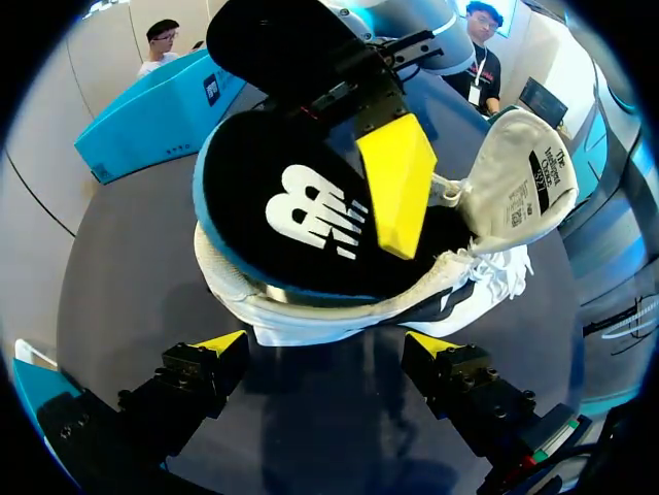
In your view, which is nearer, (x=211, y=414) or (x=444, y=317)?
(x=211, y=414)

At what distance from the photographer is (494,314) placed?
18.0cm

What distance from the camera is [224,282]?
0.088m

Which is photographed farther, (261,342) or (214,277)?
(261,342)

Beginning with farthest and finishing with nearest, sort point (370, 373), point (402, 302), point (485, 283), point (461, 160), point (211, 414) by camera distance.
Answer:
1. point (461, 160)
2. point (370, 373)
3. point (485, 283)
4. point (402, 302)
5. point (211, 414)

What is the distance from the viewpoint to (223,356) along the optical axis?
0.081m

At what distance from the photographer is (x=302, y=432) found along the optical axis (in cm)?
13.5

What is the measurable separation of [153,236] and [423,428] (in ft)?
1.191

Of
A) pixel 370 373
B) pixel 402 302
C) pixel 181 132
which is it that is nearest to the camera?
pixel 402 302

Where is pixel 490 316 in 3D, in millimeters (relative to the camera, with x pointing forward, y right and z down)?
(179, 176, 69)

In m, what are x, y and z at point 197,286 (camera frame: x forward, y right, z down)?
(0.188, -0.130, 0.034)

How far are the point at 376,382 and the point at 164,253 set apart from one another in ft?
0.850

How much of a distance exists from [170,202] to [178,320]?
0.535 ft

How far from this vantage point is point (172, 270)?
0.634ft

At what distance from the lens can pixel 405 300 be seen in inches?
3.73

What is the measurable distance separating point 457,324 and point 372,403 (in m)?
0.098

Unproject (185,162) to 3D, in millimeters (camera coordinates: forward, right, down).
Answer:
(271, -225, -142)

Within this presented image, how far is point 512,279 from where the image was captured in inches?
5.24

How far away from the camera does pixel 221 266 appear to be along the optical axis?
0.084 metres

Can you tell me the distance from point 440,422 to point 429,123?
46.3 cm

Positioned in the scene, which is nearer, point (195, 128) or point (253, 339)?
point (253, 339)

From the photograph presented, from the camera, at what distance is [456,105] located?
402mm

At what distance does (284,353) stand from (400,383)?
102 mm
